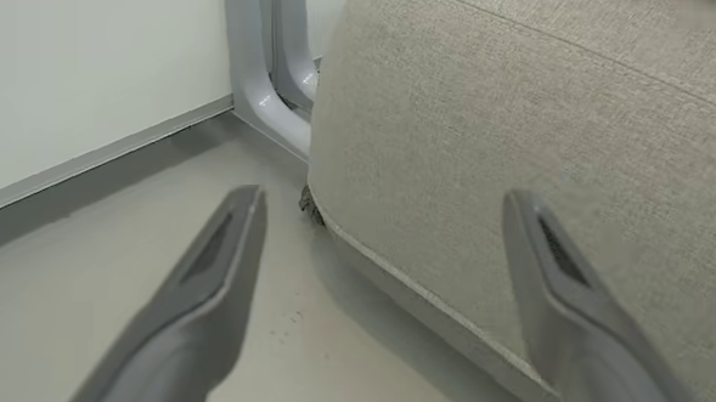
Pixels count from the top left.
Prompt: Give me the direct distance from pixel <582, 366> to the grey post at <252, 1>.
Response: about 621 mm

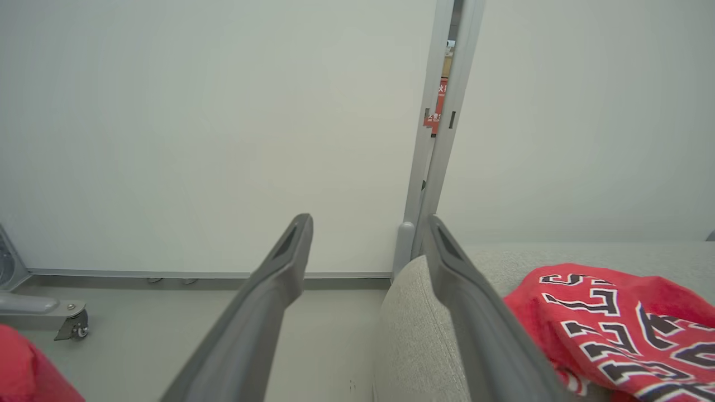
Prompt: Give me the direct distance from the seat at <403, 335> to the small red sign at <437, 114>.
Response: about 432 mm

